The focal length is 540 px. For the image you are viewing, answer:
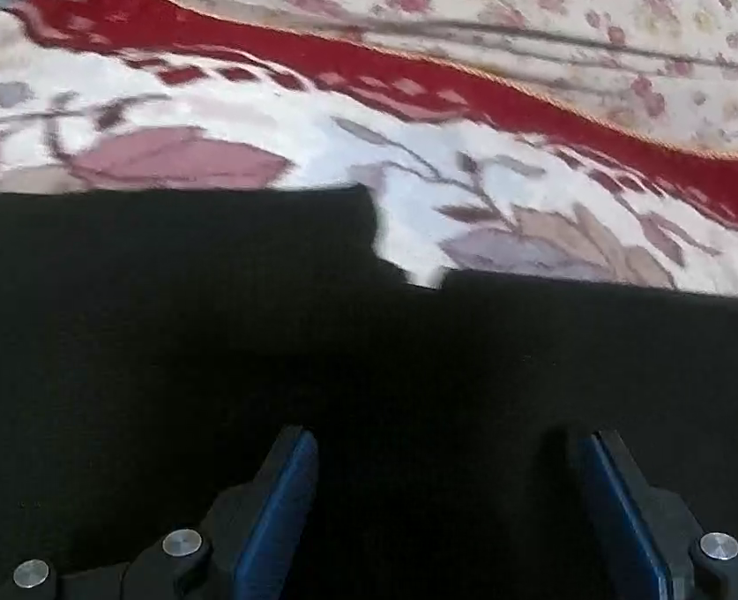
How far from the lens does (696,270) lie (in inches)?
10.83

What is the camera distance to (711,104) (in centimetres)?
43.8

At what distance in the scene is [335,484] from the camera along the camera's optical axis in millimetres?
125

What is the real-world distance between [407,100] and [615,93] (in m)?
0.233

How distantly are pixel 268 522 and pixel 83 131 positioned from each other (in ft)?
0.665

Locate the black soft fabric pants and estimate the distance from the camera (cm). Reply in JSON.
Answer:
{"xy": [120, 370], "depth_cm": 13.2}

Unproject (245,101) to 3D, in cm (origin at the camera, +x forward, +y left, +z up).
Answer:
(26.7, 6.7, 10.3)

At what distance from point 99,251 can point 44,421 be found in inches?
2.11

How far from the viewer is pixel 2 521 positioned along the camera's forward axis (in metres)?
0.102

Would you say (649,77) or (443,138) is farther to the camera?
(649,77)

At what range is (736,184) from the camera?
0.444 meters

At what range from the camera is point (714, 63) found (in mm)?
419

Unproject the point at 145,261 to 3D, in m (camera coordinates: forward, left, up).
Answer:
(0.150, 0.066, 0.011)

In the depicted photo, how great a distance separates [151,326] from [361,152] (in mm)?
155

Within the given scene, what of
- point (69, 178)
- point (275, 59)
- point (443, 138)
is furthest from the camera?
point (275, 59)

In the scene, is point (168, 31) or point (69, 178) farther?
point (168, 31)

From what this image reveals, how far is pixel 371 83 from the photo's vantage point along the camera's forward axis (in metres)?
0.337

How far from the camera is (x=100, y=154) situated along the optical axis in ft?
0.674
